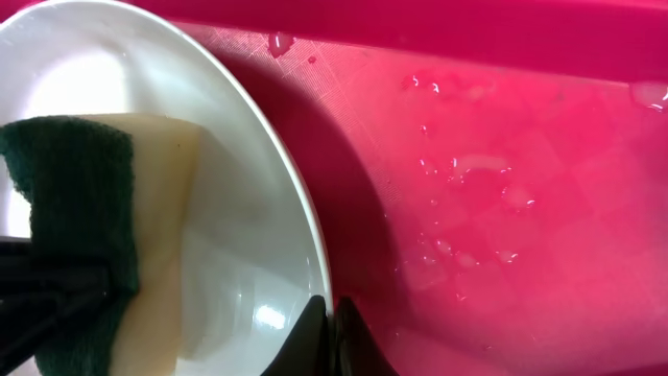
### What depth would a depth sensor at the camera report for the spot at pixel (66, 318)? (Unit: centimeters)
9.5

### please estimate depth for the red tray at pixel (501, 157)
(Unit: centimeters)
8.5

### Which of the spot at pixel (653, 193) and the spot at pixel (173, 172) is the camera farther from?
spot at pixel (173, 172)

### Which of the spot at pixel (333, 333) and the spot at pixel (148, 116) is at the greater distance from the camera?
spot at pixel (148, 116)

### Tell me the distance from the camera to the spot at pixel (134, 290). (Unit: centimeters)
10.1

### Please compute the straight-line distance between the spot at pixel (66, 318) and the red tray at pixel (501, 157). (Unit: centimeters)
12.6

